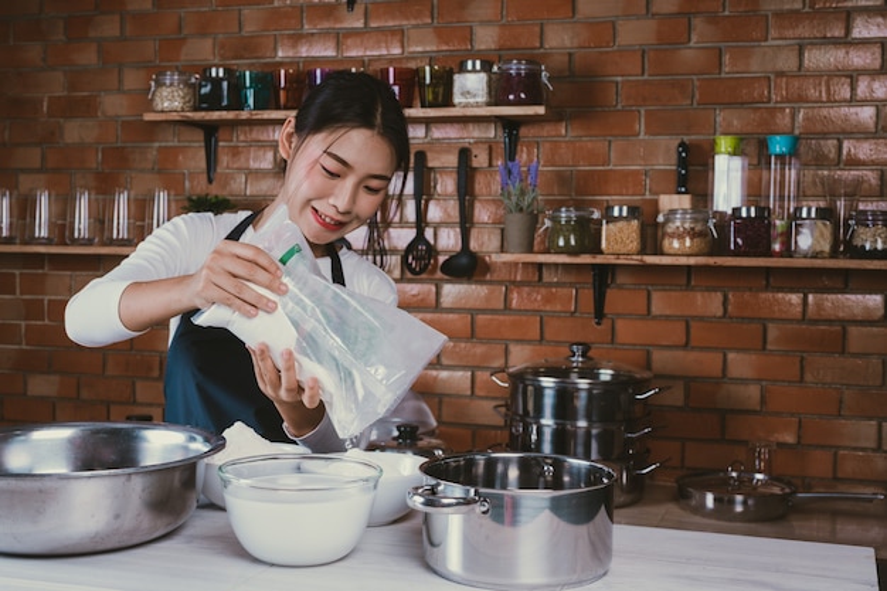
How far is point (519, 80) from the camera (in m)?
2.578
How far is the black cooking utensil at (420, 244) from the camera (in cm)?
282.8
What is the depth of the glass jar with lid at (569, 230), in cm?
253.7
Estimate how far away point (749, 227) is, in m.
2.406
